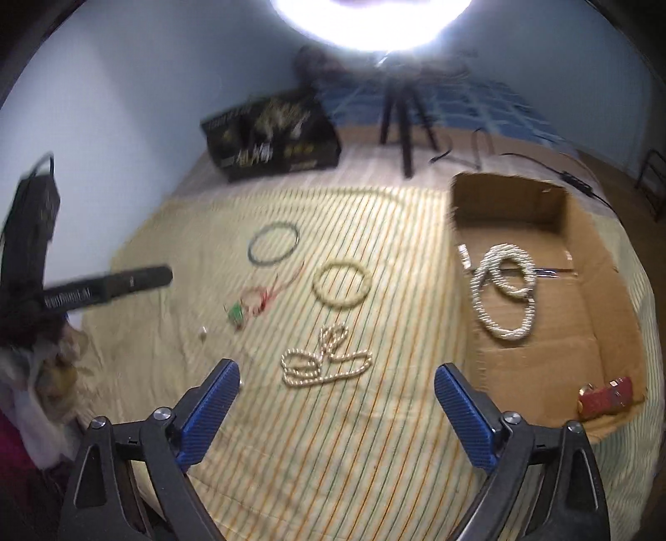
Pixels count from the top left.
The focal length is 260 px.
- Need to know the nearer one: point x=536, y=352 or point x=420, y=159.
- Point x=536, y=352.
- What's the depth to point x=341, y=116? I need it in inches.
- 22.9 in.
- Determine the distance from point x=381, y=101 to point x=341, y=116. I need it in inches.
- 7.3 in.
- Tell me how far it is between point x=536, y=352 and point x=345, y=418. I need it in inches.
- 6.9 in.
